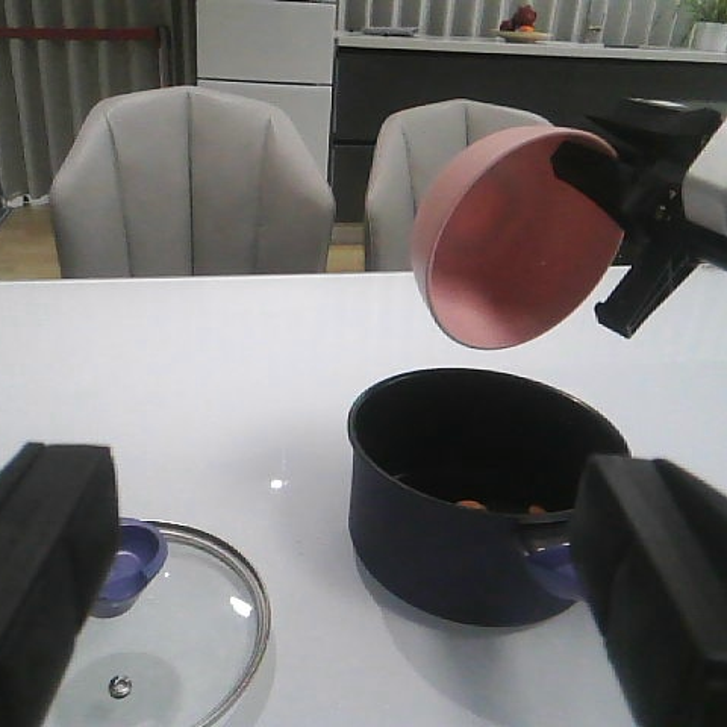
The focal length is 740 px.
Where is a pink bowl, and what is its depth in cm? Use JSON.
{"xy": [514, 246], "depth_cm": 45.3}
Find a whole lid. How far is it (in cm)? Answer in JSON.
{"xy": [170, 662], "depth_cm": 40.0}
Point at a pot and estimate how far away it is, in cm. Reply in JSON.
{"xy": [470, 455], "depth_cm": 55.4}
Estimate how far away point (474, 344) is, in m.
0.430
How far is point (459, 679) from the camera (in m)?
0.400
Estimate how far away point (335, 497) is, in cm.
53.7
